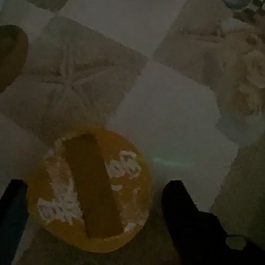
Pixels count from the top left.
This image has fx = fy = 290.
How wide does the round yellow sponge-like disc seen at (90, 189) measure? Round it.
5 cm
